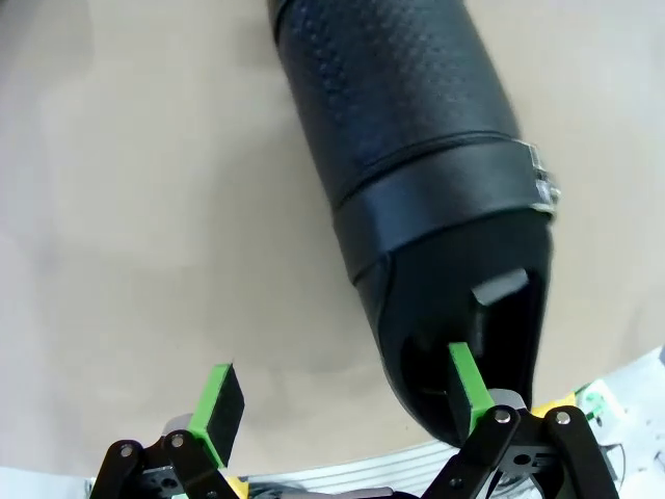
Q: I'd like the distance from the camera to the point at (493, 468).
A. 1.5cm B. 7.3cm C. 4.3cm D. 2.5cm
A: B. 7.3cm
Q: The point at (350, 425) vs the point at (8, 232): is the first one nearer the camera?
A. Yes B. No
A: B. No
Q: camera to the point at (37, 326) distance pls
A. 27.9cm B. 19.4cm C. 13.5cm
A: B. 19.4cm
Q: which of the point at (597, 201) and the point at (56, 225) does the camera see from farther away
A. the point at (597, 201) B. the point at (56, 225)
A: A. the point at (597, 201)
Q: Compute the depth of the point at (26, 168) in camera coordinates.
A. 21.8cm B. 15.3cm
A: B. 15.3cm
